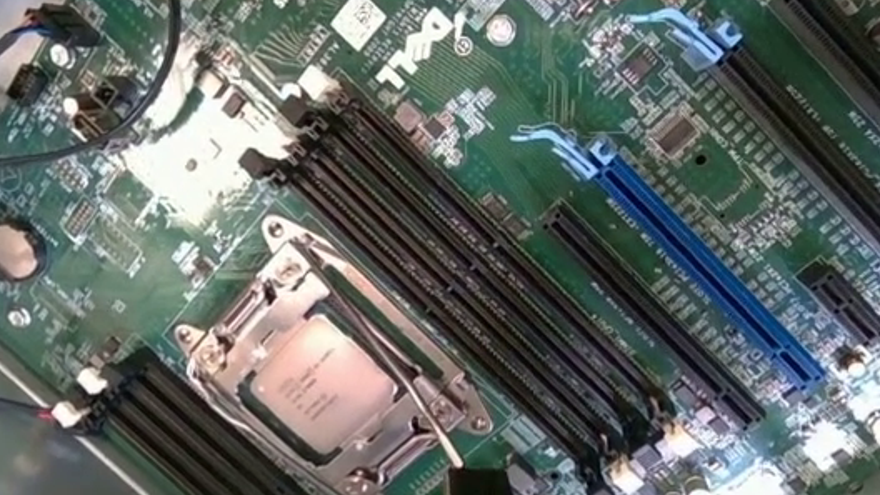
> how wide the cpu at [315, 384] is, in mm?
About 41 mm.
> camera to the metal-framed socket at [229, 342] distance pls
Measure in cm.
About 23.0 cm.
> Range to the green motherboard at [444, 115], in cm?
About 19.3 cm.
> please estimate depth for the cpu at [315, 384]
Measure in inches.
About 8.8 in.
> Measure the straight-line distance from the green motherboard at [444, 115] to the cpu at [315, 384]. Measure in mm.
About 98 mm.
